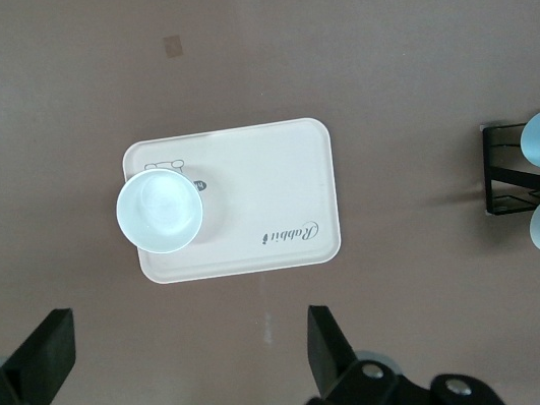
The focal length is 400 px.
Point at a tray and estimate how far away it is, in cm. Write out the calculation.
Pixel: (265, 192)
Edges: (223, 130), (243, 272)
Apparent span = sqrt((243 - 223)^2 + (272 - 130)^2) = 143 px
Actual span ≈ 21.8 cm
Depth = focal length * actual span / apparent span = 400 * 21.8 / 143 = 61.0 cm
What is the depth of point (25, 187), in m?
0.599
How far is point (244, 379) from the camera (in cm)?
62.7
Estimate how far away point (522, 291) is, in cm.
59.8
